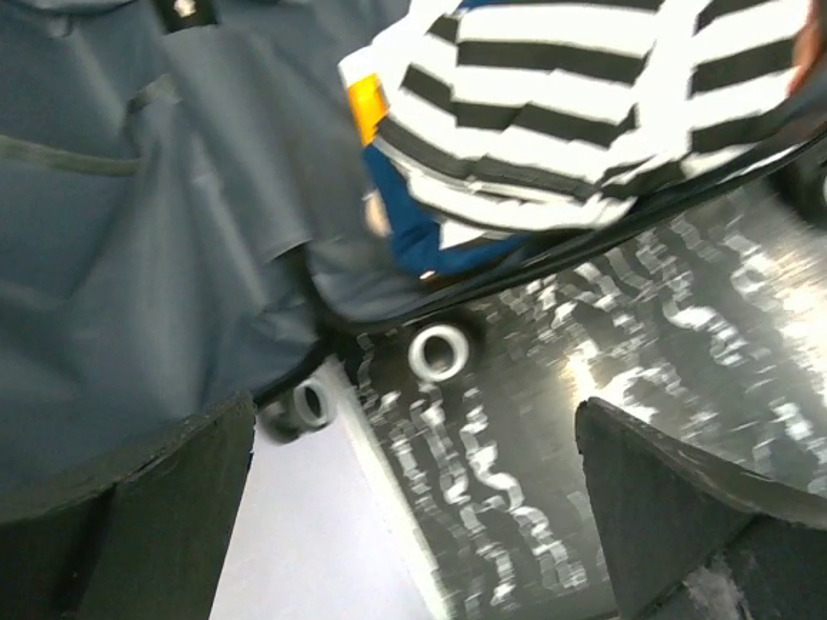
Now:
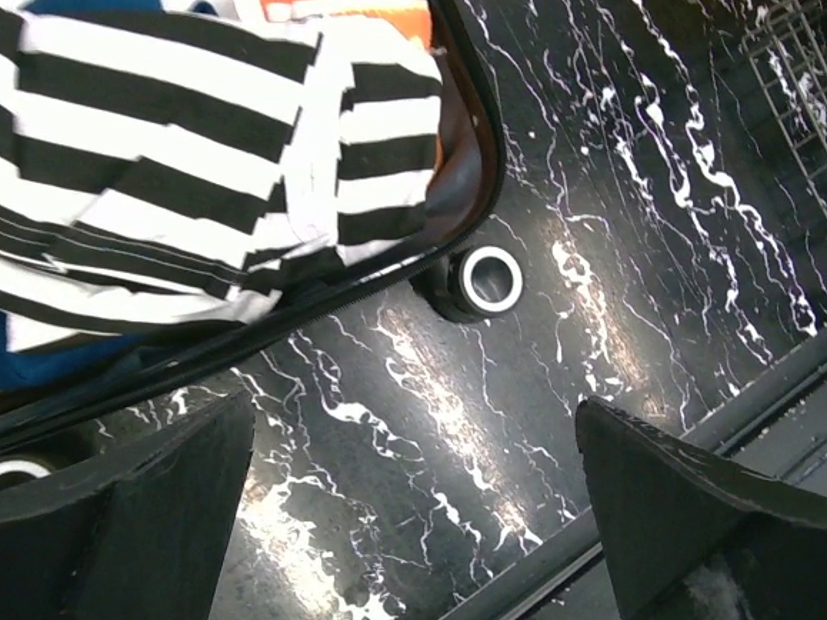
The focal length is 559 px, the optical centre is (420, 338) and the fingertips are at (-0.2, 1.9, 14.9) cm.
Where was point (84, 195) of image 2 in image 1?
[493, 134]
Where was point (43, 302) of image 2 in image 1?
[462, 214]
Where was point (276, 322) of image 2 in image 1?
[626, 224]
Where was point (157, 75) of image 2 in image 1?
[543, 36]
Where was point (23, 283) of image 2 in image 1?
[453, 202]
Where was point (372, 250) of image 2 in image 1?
[722, 158]
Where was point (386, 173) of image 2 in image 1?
[742, 80]
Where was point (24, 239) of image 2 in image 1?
[453, 172]
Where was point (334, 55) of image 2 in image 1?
out of view
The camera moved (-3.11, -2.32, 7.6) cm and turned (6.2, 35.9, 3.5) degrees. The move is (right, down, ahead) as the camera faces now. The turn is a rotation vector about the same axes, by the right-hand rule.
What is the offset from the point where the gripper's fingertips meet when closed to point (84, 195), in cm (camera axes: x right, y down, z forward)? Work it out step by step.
In image 1: (493, 134)
Lens distortion: small, but the shift is too small to rely on once the turn is undone
Depth by eye ≈ 25.4 cm
Right of the camera ≈ -15.5 cm
Down from the camera ≈ -6.6 cm
Offset = (right, down, depth) - fingertips = (-15.5, -6.6, 25.4) - (-0.2, 1.9, 14.9) = (-15.3, -8.5, 10.5) cm
Is that point where the fingertips would close? no
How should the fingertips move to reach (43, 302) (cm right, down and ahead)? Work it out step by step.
In image 1: (462, 214)
Lens distortion: small
Without the rotation = (462, 214) rotated by (-6.2, -35.9, -3.5) degrees = (71, 272)
Parallax in y = 272 - 302 = -30 px
Pixels from centre = 272 - 338 = -66 px
Depth = (focal length · move down - pixels from centre · move ahead) / parallax = (559 · (-2.32) - (-66) · 7.6) / (-30) = (-1296.88 - (-501.6)) / (-30) = -795.28 / (-30) = 26.5 cm
Right of the camera ≈ -18.1 cm
Down from the camera ≈ -1.7 cm
Offset = (right, down, depth) - fingertips = (-18.1, -1.7, 26.5) - (-0.2, 1.9, 14.9) = (-17.9, -3.6, 11.6) cm
Is that point where the fingertips would close? no
